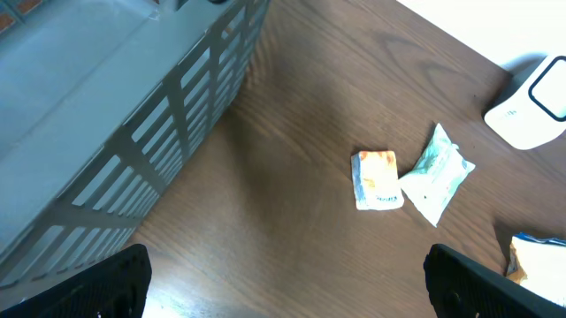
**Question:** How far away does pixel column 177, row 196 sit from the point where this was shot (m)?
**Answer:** 0.334 m

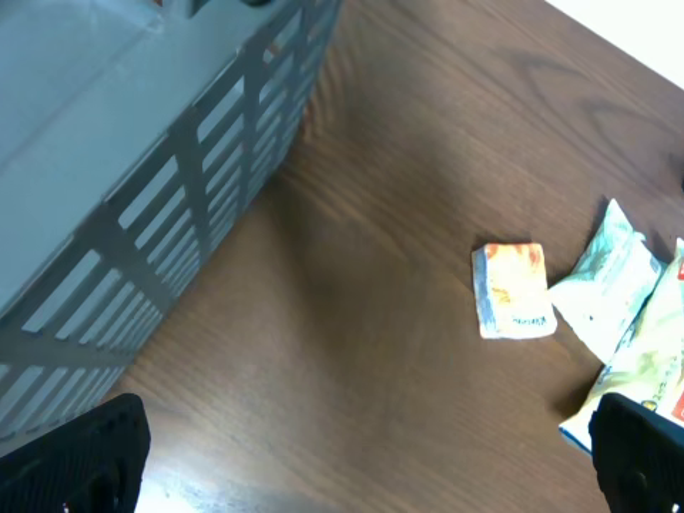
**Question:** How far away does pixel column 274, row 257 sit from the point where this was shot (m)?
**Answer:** 0.362 m

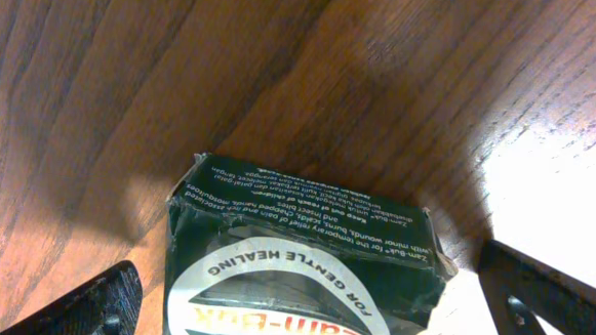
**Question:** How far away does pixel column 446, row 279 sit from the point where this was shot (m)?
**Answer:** 0.071 m

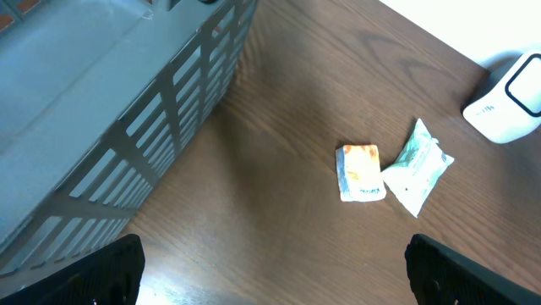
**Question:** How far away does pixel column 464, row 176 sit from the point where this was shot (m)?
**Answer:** 0.431 m

